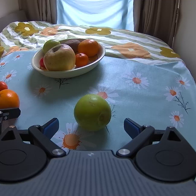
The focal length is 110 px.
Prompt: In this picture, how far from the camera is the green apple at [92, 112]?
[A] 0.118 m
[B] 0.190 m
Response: [A]

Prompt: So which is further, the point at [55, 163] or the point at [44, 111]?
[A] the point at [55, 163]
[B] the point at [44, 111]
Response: [B]

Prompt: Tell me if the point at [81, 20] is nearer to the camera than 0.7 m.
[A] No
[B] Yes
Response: [A]

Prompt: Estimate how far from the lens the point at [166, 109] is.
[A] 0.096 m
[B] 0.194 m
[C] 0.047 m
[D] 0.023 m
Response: [B]

